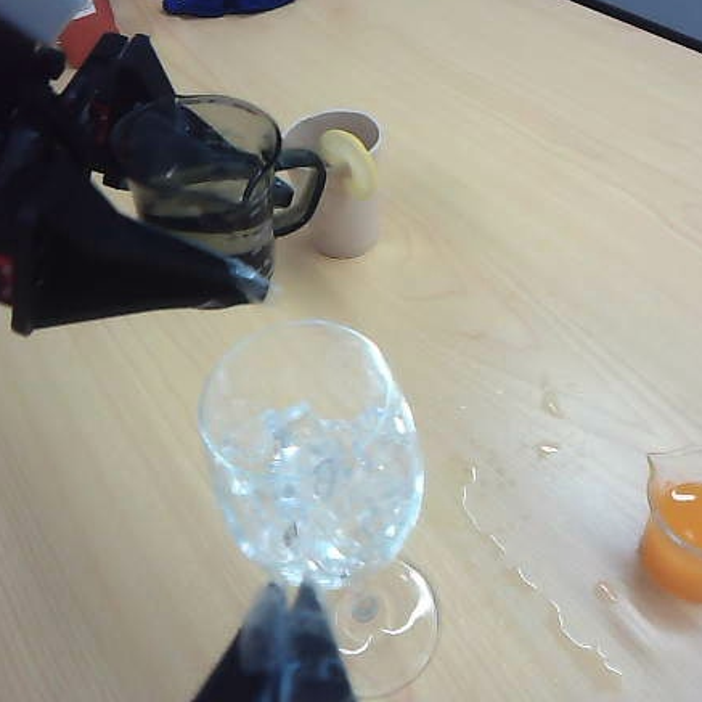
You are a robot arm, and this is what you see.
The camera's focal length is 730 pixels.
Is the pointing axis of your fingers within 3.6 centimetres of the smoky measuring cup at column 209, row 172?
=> no
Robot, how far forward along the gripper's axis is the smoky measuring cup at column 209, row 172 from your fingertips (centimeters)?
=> ~17.4 centimetres
